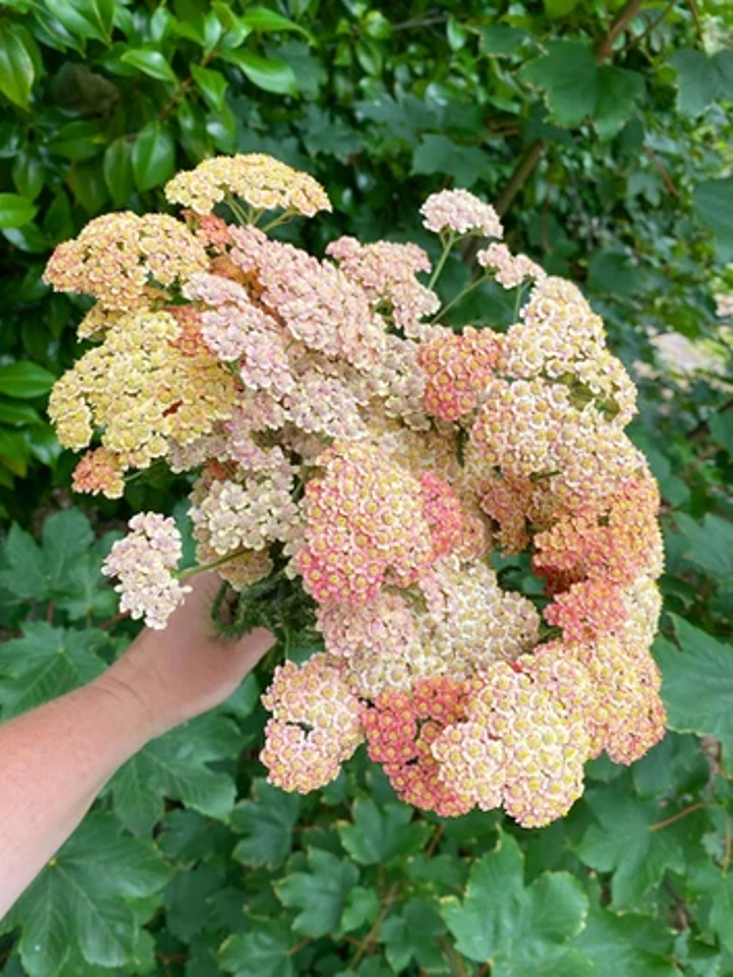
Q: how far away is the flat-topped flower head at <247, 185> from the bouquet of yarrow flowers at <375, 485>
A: 16.9 cm
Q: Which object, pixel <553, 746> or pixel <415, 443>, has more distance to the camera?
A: pixel <415, 443>
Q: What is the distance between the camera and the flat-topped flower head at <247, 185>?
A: 63.3 cm
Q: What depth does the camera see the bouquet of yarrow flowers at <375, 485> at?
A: 57.5 cm
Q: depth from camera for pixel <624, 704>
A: 59.2 cm
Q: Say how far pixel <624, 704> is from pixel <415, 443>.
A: 16.1 cm
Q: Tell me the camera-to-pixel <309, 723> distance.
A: 58.7 cm
